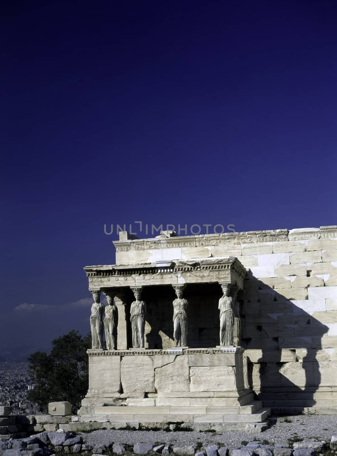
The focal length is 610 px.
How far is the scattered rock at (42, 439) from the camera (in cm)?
1358.6
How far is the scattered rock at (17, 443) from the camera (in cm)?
1287.5
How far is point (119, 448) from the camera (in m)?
12.344
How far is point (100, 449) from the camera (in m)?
12.602
